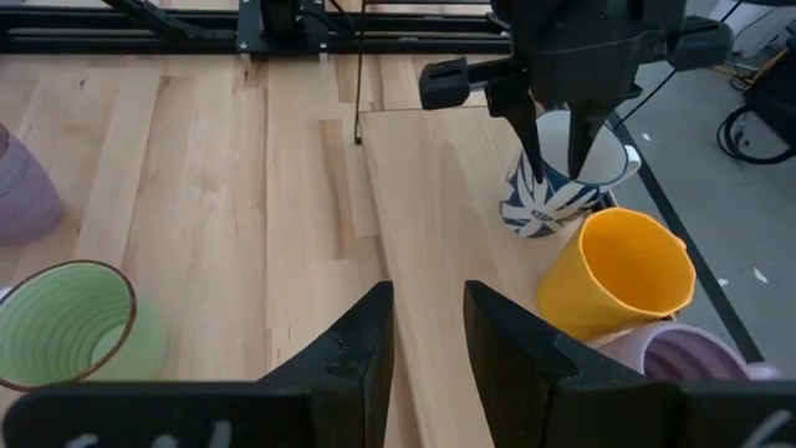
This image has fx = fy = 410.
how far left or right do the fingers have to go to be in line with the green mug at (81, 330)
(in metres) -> 0.264 metres to the left, roughly.
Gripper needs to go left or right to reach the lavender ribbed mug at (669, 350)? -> Should be right.
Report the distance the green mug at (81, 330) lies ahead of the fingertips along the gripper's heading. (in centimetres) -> 17.8 centimetres ahead.
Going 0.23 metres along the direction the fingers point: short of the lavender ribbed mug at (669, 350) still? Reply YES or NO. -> NO
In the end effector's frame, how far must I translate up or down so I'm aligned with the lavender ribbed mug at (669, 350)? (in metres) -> Shift 0.125 metres down.
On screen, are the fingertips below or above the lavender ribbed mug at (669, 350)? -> In the picture, the fingertips are above the lavender ribbed mug at (669, 350).
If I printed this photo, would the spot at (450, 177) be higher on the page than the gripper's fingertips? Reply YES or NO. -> YES.
